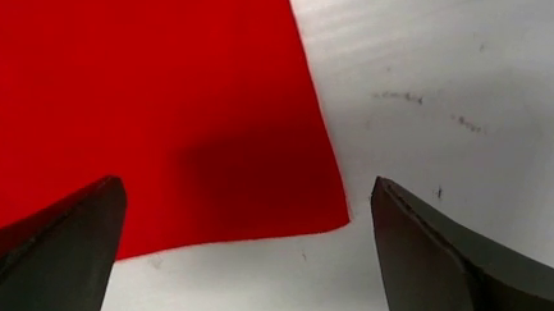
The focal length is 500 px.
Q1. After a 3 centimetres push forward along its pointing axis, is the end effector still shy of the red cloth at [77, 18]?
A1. yep

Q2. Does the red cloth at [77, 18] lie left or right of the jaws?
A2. left

